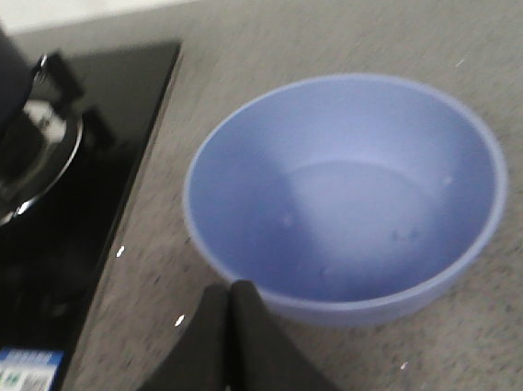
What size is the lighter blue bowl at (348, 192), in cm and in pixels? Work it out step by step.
Actual size ≈ 14.2 cm
Edge pixels: (184, 199), (505, 199)
Apparent size = 505 - 184 = 321 px
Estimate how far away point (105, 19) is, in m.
0.568
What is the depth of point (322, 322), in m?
0.191
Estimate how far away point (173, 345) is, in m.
0.259
